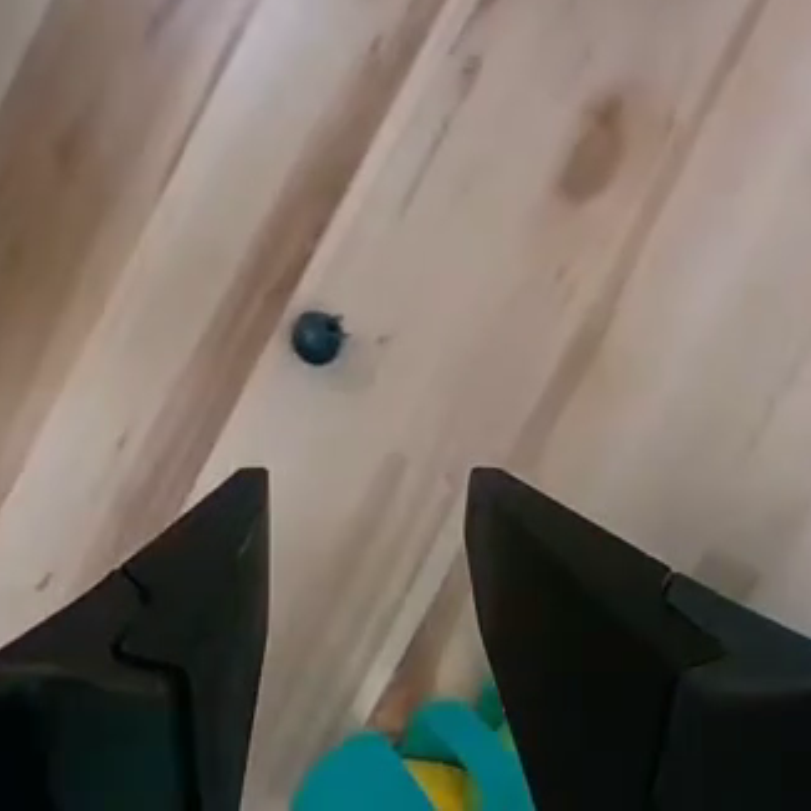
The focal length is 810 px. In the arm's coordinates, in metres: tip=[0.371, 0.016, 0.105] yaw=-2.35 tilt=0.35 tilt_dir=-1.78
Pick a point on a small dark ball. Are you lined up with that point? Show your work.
Small dark ball: at (317, 342)
Spot straight below the gripper: (218, 372)
Gap right in the picture ≈ 0.025 m
Gap up in the picture ≈ 0.009 m
Picture right, in the arm's axes = (cos(yaw), sin(yaw)) = (cos(-2.35), sin(-2.35)) = (-0.703, -0.711)
Picture up, in the arm's axes = (-sin(yaw), cos(yaw)) = (0.711, -0.703)
Move = gap right × picture right + gap up × picture up = 0.025 × (-0.703, -0.711) + 0.009 × (0.711, -0.703) = (-0.011, -0.024) m
Goal = tip + move = (0.371, 0.016) + (-0.011, -0.024) = (0.360, -0.008) m
Distance to move = √((-0.011)² + (-0.024)²) = 0.026 m
Lined up (within 0.02 m)? 0.026 ≥ 0.02, so no
